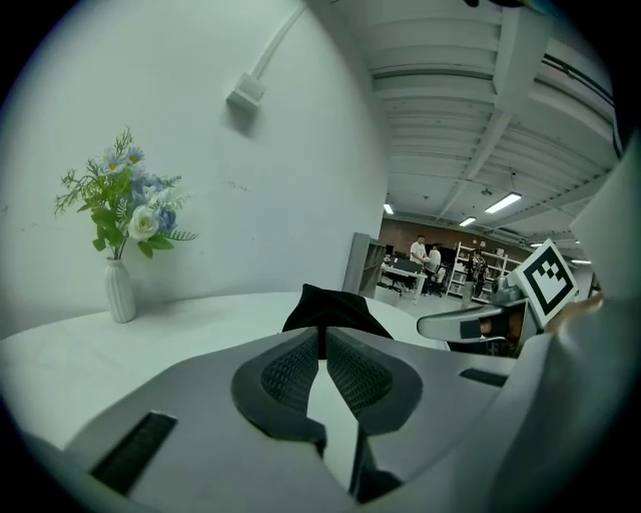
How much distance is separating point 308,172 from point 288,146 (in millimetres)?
148

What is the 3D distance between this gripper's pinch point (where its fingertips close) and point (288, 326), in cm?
25.1

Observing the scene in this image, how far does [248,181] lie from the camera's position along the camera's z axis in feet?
1.335

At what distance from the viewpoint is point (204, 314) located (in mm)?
300

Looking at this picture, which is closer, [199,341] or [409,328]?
[199,341]

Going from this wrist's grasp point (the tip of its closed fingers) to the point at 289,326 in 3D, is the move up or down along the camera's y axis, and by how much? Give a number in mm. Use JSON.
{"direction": "down", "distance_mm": 107}

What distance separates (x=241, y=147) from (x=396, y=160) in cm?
311.6

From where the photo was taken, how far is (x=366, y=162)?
3.724 feet

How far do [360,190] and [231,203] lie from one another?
3.299ft

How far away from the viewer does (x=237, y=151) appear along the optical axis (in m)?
0.349

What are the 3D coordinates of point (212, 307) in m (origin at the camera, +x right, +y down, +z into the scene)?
(-0.278, 0.136, 0.336)

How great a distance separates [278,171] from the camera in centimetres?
48.7

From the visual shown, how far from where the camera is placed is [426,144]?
1781mm

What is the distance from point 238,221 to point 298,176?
1.021ft

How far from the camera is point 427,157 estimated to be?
2092 mm

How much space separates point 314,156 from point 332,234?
442 mm

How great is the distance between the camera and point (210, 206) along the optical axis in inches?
13.21

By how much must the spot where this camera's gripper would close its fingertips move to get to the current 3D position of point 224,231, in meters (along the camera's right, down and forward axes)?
(-0.276, -0.118, 0.275)

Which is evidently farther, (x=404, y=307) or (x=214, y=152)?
(x=404, y=307)

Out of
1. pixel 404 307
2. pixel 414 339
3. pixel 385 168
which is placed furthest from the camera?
pixel 404 307

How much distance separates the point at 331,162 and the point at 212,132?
586mm

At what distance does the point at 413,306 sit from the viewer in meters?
3.104

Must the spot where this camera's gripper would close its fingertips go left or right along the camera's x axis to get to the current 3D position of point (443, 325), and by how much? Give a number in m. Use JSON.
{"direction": "right", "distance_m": 0.133}

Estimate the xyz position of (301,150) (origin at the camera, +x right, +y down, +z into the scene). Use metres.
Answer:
(-0.073, -0.423, 0.544)

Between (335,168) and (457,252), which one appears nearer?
(335,168)

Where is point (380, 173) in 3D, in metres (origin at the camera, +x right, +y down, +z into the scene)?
(0.687, -0.928, 1.551)

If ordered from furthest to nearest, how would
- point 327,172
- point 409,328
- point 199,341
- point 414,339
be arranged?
point 327,172 → point 409,328 → point 414,339 → point 199,341
